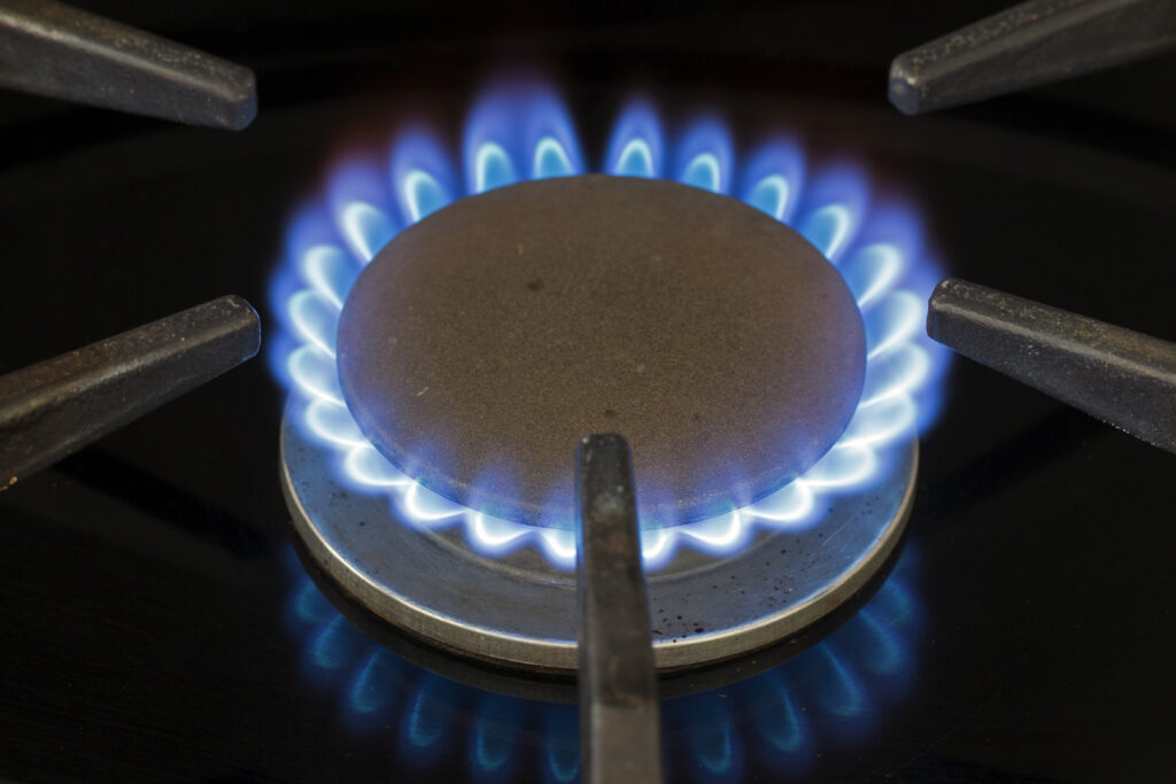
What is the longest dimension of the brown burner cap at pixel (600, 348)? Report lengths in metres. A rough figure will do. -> 0.08
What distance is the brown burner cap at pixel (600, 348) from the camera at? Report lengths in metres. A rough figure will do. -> 0.30
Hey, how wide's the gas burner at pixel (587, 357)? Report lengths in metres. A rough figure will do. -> 0.09
